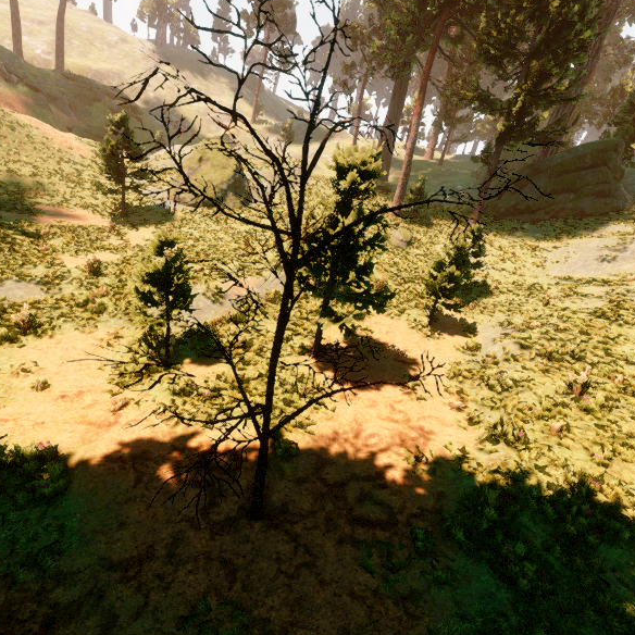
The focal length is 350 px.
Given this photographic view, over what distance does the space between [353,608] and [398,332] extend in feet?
31.3

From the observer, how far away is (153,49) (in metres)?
63.2

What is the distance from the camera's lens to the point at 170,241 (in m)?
9.46

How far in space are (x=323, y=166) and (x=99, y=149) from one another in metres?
30.0

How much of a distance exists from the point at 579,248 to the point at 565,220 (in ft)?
24.8

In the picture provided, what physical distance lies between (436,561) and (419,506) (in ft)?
3.36

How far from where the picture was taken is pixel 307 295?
48.0 ft

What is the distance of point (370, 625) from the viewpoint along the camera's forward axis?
4512 mm

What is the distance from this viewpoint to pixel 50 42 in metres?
51.2

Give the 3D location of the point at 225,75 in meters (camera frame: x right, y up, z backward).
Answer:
(-19.60, 51.76, -74.00)

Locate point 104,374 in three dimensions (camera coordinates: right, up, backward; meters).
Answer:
(-5.62, -1.50, -9.26)

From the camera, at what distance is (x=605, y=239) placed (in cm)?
1916

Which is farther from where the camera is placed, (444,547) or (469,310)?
(469,310)

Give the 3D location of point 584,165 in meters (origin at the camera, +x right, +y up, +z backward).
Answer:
(19.64, 11.17, -25.33)

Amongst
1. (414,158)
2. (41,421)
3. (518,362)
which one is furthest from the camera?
(414,158)

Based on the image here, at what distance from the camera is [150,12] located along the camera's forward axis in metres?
64.3

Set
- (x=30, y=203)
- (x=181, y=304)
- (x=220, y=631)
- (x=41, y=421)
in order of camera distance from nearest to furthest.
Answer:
1. (x=220, y=631)
2. (x=41, y=421)
3. (x=181, y=304)
4. (x=30, y=203)

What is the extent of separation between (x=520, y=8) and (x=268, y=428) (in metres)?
30.0

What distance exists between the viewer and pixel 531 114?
68.7ft

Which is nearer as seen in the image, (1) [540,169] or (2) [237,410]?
(2) [237,410]

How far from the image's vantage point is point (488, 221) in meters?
28.0

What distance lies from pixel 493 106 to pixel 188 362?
2689 cm
